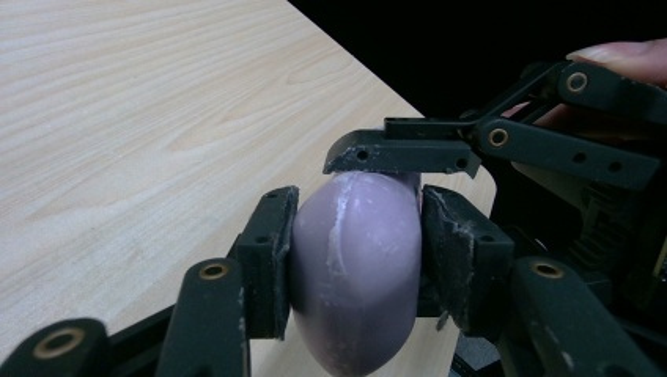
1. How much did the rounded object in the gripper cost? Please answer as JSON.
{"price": null, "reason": "The photo does not show what the object cost."}
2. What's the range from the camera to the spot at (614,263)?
Roughly 10.9 cm.
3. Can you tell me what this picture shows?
A black mechanical gripper is holding a smooth, pale purple, egg-shaped object over a light wood-grain table, with part of a person's hand at the right.
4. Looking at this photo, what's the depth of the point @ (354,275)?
It's 7.2 cm away.
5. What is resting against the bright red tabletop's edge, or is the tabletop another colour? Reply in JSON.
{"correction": "The tabletop is not bright red; it is a pale beige with a wood-grain look."}
